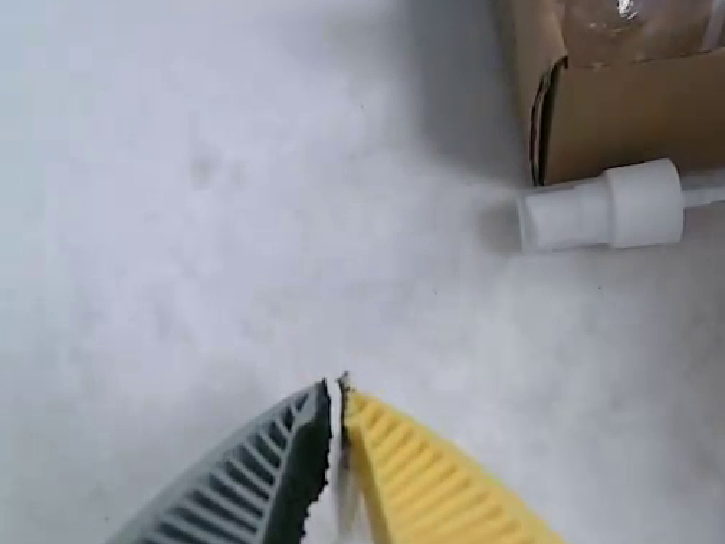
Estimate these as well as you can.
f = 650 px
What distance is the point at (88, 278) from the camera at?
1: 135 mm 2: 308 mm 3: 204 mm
3
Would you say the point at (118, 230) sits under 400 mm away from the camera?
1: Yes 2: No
1
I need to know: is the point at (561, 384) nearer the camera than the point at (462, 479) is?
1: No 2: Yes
1
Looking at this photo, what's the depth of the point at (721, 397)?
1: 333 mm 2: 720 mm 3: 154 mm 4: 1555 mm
3
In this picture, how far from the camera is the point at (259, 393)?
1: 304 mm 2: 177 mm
2
